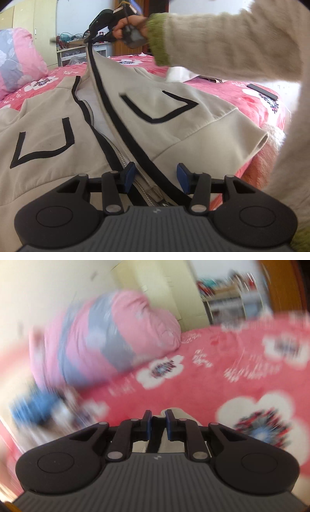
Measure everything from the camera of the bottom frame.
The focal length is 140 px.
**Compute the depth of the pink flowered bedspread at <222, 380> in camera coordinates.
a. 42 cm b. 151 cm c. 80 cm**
a

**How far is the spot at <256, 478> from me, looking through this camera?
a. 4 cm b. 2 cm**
a

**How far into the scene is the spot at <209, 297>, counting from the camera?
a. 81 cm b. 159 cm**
b

